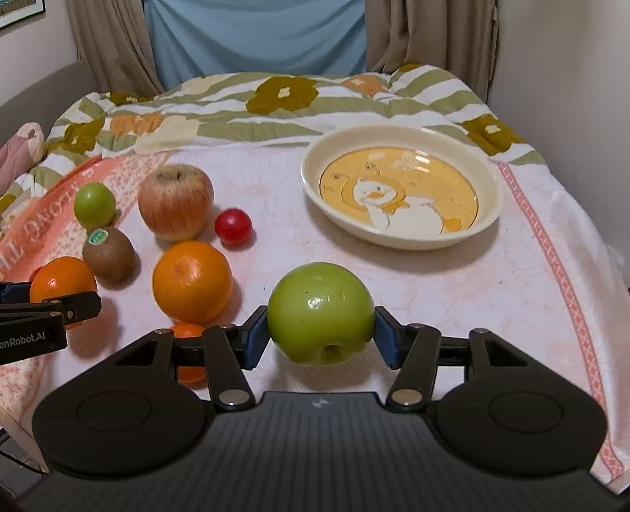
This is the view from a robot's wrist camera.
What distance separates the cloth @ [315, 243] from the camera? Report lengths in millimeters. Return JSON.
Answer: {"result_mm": 245}
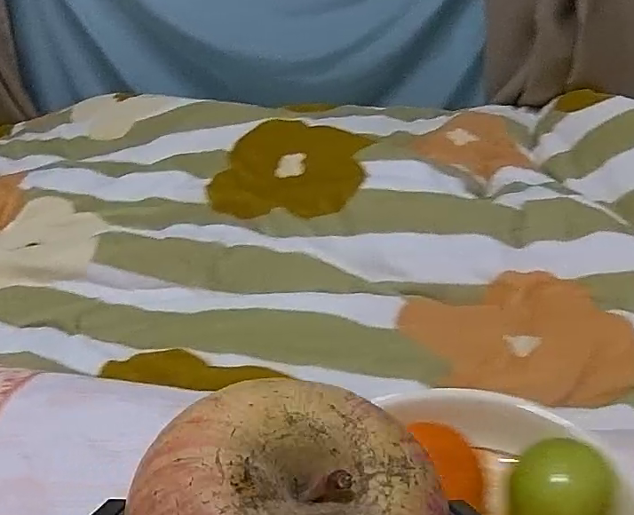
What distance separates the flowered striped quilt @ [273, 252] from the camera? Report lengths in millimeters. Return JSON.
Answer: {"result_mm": 872}
